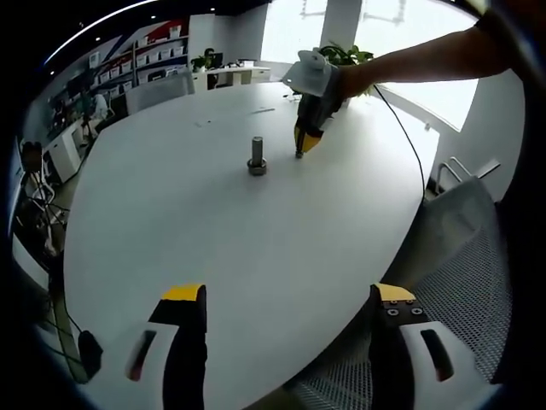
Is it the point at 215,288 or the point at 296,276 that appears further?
the point at 296,276

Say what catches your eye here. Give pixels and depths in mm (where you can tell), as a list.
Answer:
- mesh chair [461,247]
- bolt [256,156]: 299 mm

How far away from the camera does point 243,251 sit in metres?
0.217

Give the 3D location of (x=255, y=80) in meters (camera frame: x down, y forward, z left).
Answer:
(-2.425, 2.763, 0.522)

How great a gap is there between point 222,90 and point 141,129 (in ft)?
1.988

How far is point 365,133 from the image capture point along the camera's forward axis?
0.562 meters

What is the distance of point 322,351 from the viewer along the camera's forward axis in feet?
0.470

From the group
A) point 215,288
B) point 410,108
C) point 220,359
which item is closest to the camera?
point 220,359

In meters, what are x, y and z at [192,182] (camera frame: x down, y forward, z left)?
(-0.048, 0.293, 0.162)

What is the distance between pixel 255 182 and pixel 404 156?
20.05 inches

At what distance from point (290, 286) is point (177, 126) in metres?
0.564

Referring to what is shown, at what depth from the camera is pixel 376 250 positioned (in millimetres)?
236

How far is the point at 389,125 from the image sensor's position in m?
0.737

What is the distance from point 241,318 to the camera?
6.37 inches

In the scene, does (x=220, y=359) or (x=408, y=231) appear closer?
(x=220, y=359)

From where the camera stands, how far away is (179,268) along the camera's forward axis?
187 millimetres

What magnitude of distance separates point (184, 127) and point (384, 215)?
580mm

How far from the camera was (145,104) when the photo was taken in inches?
27.17
